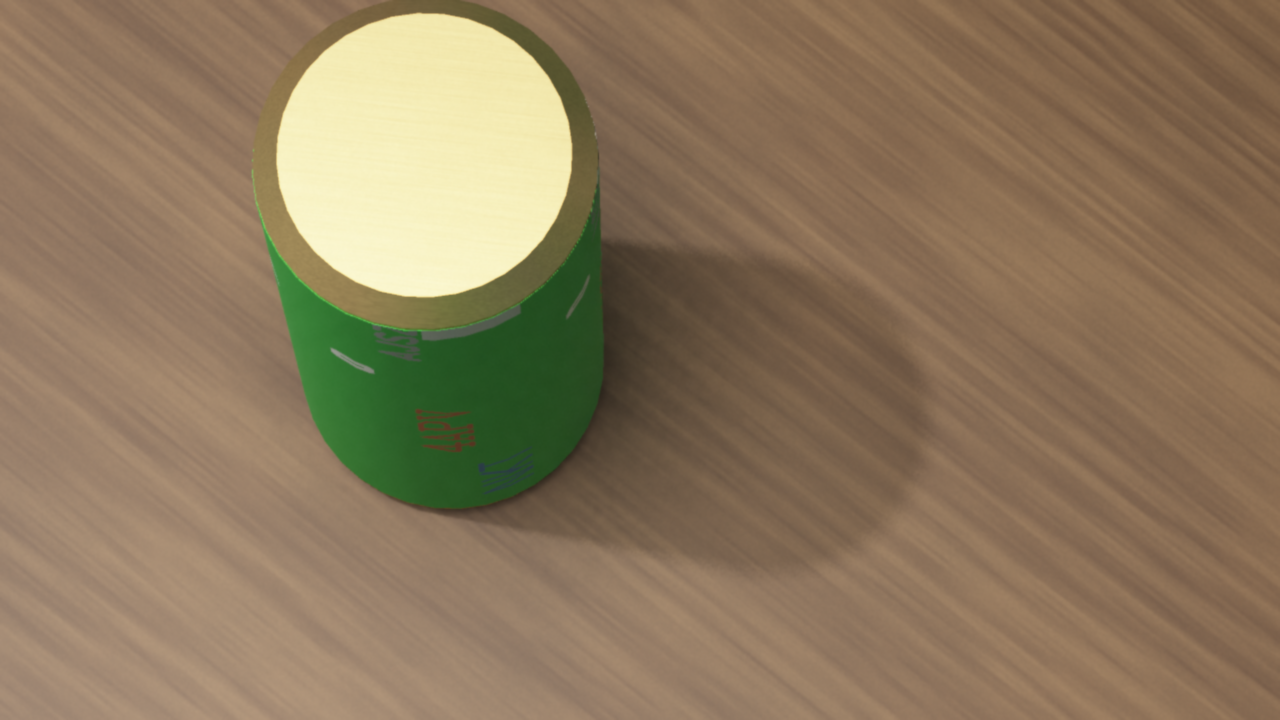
From the lens, pixel [262, 88] is about 95.1 cm away.
From the lens, pixel [854, 453] is about 93.4 cm away.
From the lens, the can at [436, 247] is about 80.5 cm away.
From the lens, pixel [613, 101] is about 95.0 cm away.
From the lens, pixel [543, 551] is about 93.0 cm away.
From the lens, pixel [871, 440] is about 93.5 cm away.
The camera's distance to pixel [129, 329] comes out to 94.0 cm.
The 3D distance between the can at [436, 247] and pixel [129, 329] comes to 14.8 cm.
